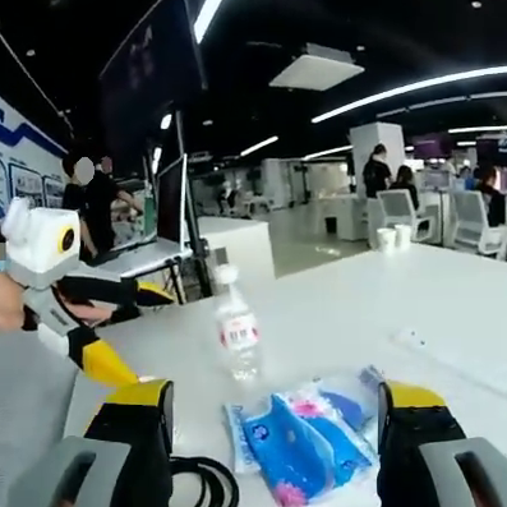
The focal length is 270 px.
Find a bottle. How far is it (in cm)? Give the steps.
Pixel: (238, 328)
Edge pixels: (219, 330), (256, 322)
Size in pixels = sqrt((256 - 219)^2 + (330 - 322)^2) = 38 px
True size: about 5.4 cm
Distance = focal length * true size / size in pixels = 270 * 5.4 / 38 = 38.4 cm
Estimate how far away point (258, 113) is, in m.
4.454
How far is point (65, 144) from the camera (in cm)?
307.5
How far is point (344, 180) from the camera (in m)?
5.131
